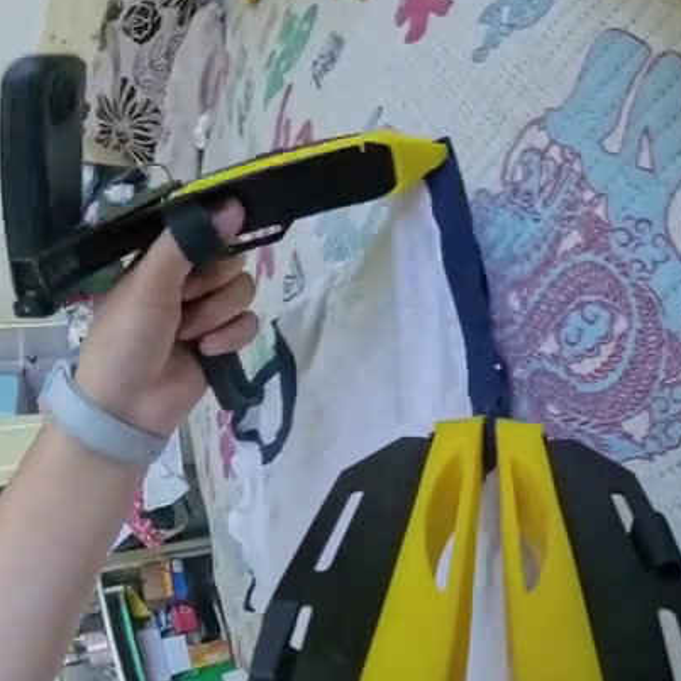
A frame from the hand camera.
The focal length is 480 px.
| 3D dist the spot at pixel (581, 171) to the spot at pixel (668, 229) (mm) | 49 |
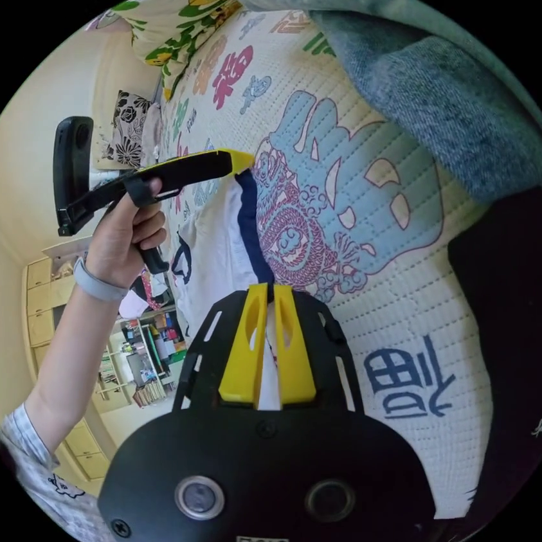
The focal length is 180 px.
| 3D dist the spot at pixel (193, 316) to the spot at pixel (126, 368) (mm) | 2898 |
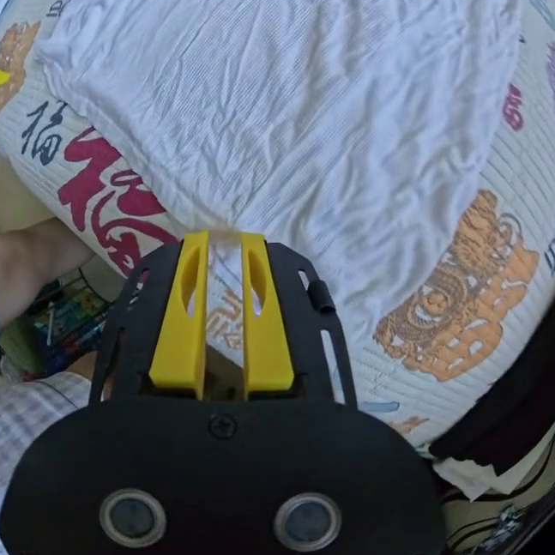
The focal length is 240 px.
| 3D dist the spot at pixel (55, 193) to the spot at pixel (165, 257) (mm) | 214 |
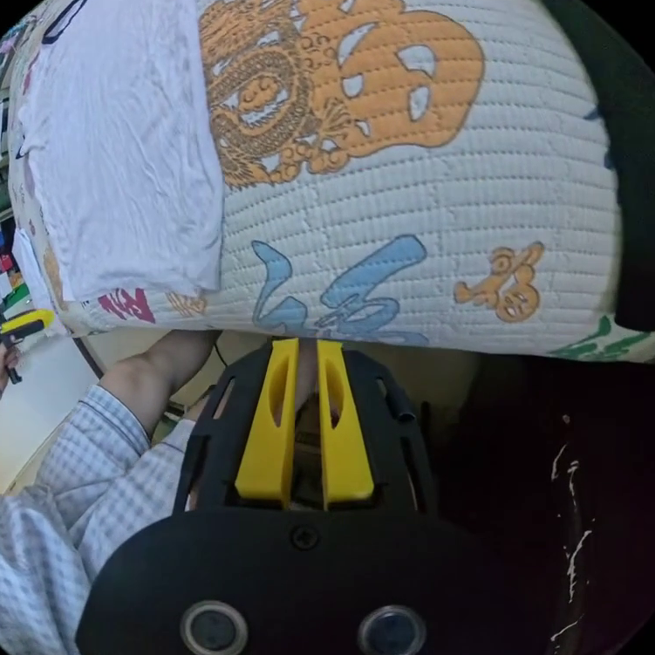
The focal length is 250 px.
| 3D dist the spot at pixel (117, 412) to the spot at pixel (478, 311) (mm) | 506 |
